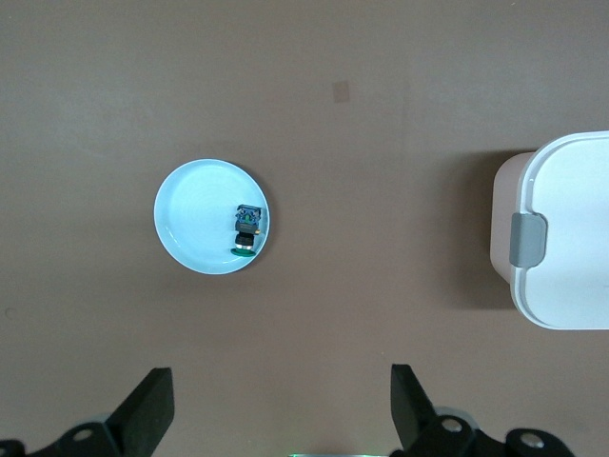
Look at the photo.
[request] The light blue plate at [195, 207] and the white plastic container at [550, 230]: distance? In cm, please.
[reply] About 49.3 cm
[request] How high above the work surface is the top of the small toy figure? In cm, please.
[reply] About 2.9 cm
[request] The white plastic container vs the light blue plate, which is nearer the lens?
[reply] The white plastic container
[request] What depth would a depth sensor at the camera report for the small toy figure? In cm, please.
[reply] About 56.9 cm
